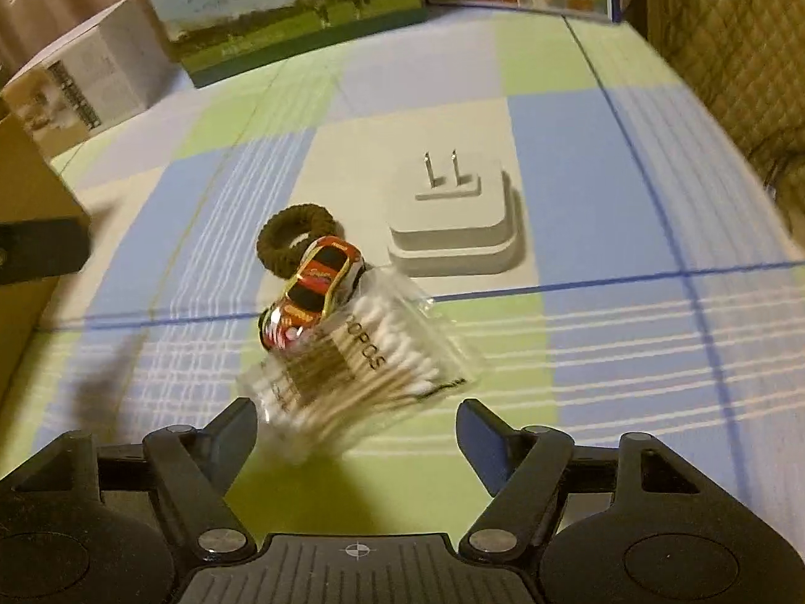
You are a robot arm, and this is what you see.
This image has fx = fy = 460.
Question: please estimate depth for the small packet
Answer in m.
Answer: 0.19

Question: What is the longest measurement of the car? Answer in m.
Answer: 0.06

